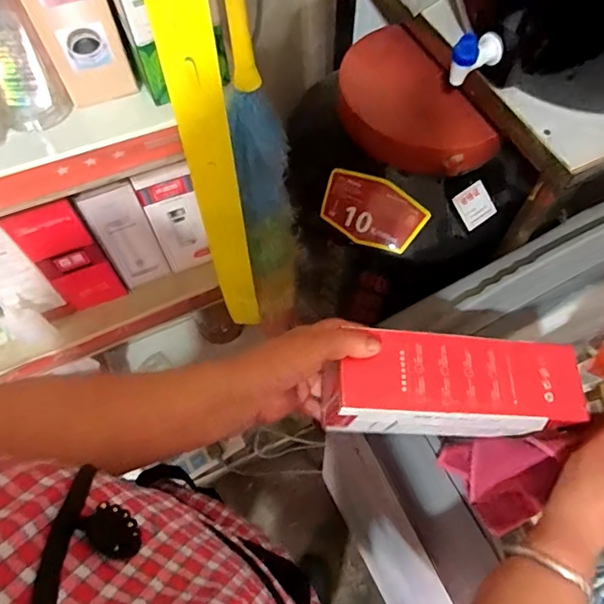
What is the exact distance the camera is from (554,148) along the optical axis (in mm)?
508

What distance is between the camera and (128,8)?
42.0 centimetres

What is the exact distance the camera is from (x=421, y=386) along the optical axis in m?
0.38

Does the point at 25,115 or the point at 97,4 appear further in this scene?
the point at 25,115

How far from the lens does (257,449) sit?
119.4cm

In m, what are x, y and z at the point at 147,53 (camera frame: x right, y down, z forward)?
(-0.132, -0.214, 0.456)

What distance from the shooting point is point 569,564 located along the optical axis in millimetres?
319

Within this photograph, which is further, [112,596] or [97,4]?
[97,4]

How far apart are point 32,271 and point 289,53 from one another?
547 millimetres

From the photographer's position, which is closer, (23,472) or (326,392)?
(23,472)

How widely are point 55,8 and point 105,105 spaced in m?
0.09

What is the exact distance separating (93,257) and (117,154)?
0.722 feet

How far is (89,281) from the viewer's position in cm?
68.9

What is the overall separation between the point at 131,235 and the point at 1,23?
25.1 centimetres

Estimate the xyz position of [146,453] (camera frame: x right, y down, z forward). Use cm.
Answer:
(-10.7, 10.7, 35.5)

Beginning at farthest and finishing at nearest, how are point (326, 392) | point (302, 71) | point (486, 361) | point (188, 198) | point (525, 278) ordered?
point (302, 71), point (188, 198), point (525, 278), point (326, 392), point (486, 361)

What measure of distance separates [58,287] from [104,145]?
0.942 feet

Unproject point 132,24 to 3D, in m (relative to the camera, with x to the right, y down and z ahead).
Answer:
(-0.136, -0.226, 0.431)

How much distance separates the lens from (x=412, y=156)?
0.64m

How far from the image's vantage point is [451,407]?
14.95 inches

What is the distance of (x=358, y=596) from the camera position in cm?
115.0

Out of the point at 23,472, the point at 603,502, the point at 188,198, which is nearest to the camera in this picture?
the point at 23,472

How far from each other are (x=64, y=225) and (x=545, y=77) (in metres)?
0.54
